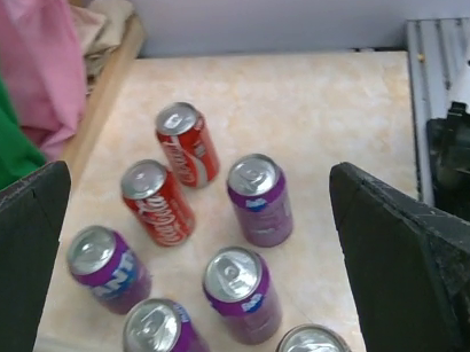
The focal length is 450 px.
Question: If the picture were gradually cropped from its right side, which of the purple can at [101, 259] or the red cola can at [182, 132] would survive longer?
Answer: the purple can

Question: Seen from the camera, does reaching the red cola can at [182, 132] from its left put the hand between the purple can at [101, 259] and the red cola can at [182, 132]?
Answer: yes

